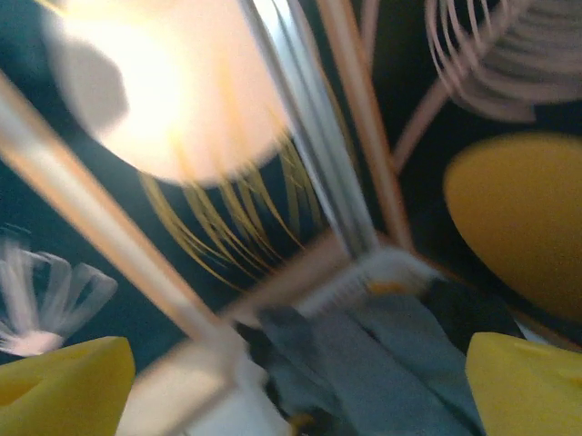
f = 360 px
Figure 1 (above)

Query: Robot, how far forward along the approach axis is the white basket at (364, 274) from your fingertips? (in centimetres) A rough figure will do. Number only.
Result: 33
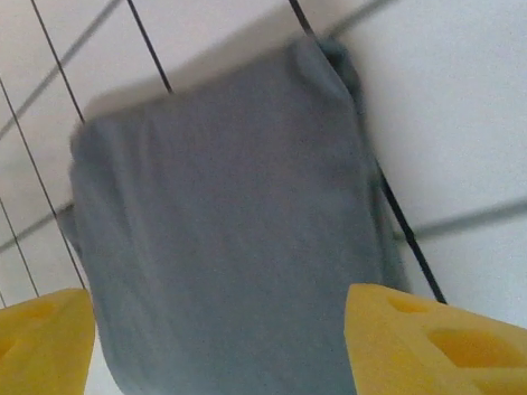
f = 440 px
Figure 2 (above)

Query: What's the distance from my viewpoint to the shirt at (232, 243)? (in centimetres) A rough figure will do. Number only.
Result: 24
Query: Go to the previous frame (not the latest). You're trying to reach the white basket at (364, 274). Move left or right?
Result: right
